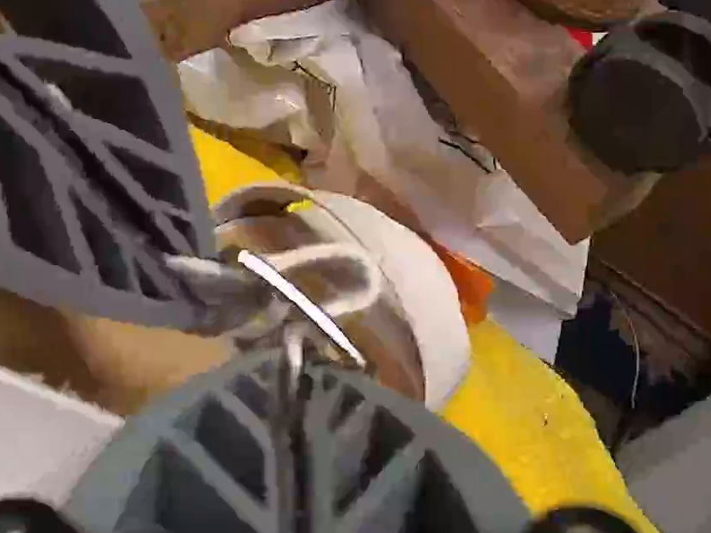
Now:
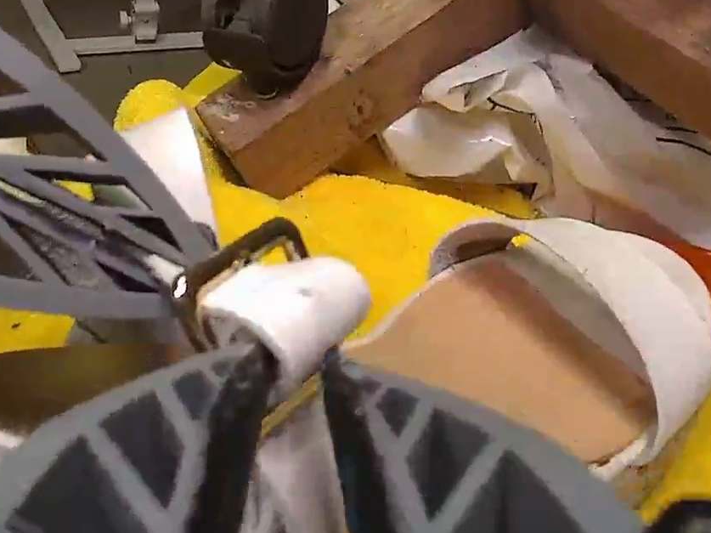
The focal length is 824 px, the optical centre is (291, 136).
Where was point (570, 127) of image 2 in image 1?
[364, 108]
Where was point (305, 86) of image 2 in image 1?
out of view
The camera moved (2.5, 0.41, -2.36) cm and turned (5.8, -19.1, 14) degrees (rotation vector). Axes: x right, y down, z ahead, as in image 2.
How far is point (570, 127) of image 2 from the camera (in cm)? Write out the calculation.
Match in image 1: (364, 108)
Lens distortion: small
Corrected for the turn = (364, 108) rotated by (-5.8, 19.1, -14) degrees = (659, 139)
Disparity in x = 659 - 570 = 89 px
Pixels from centre = 659 - 291 = 368 px
Depth = (focal length · move right - pixels from centre · move ahead) / disparity = (824 · 2.5 - 368 · (-2.36)) / 89 = (2060 - (-868.48)) / 89 = 2928.48 / 89 = 32.9 cm
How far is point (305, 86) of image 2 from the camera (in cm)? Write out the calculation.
Match in image 1: out of view, so can't triangulate
Estimated depth ≈ 33.2 cm
